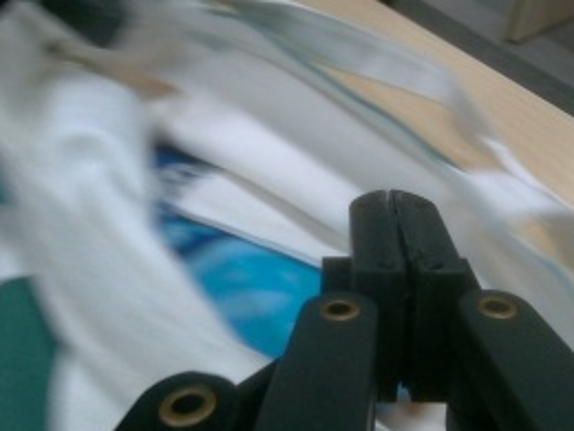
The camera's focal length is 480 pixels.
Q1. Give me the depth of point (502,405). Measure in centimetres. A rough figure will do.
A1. 5cm

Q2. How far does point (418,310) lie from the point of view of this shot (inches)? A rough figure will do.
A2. 3in

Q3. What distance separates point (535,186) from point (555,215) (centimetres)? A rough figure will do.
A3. 3cm

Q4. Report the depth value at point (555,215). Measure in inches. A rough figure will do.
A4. 12in

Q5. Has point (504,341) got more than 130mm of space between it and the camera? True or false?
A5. false

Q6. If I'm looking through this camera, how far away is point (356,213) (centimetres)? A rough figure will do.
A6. 10cm

